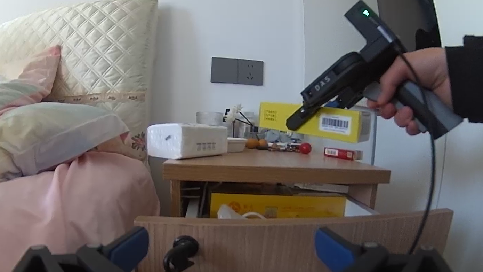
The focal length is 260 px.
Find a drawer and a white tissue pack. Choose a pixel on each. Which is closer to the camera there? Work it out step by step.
Drawer: at (249, 258), depth ≈ 23.1 cm
White tissue pack: at (170, 140), depth ≈ 41.7 cm
Depths: 23.1 < 41.7
Answer: drawer
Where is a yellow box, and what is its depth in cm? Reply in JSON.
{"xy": [282, 207], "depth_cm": 45.5}
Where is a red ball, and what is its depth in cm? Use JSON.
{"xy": [305, 148], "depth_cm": 63.3}
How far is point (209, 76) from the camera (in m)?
0.790
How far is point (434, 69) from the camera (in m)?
0.201
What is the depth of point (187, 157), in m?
0.430
